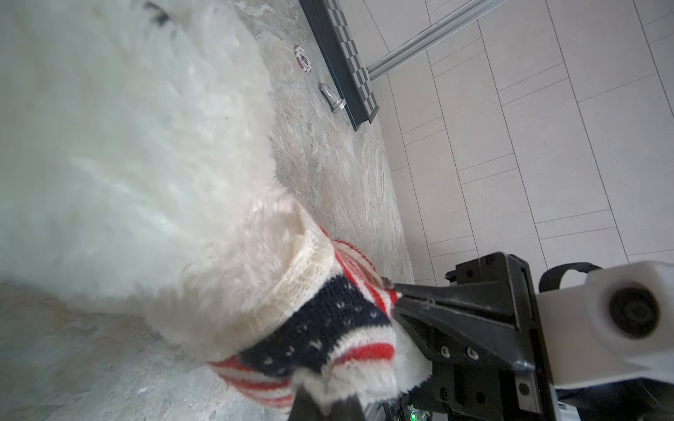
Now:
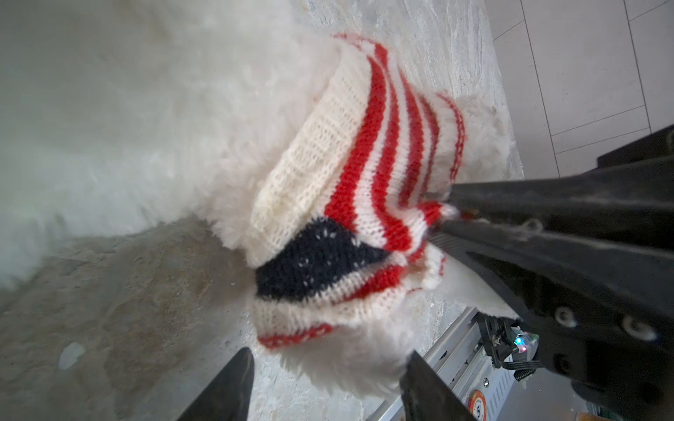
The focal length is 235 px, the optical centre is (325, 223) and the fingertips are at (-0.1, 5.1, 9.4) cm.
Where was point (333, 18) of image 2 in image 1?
[289, 166]
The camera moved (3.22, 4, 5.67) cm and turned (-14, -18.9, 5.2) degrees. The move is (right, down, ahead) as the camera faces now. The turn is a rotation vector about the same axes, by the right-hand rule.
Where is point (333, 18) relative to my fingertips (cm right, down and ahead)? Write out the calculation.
In image 1: (289, 166)
Lens distortion: small, but non-square pixels can throw off triangulation
Estimated depth ≈ 21.6 cm
Right of the camera ≈ 0.8 cm
Down from the camera ≈ -17.7 cm
From the fingertips = (right, down, depth) - fingertips = (0.8, -17.7, 21.6) - (-0.1, 5.1, 9.4) = (0.9, -22.8, 12.2) cm
Would the fingertips close on that exact spot? no
